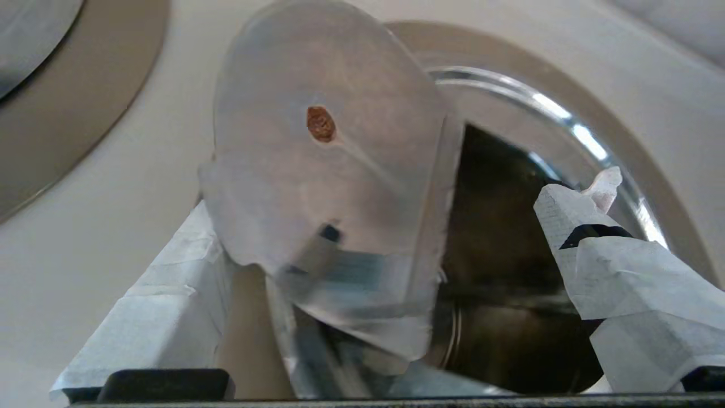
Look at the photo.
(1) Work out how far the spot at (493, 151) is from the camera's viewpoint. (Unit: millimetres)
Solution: around 208 millimetres
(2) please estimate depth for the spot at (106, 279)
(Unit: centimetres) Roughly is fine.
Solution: around 13 centimetres
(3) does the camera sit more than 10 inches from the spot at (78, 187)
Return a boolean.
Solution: false
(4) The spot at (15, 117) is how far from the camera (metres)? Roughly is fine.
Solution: around 0.14 metres
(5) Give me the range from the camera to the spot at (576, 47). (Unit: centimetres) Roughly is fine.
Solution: around 27 centimetres
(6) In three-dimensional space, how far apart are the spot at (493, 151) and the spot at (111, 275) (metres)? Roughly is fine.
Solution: around 0.19 metres
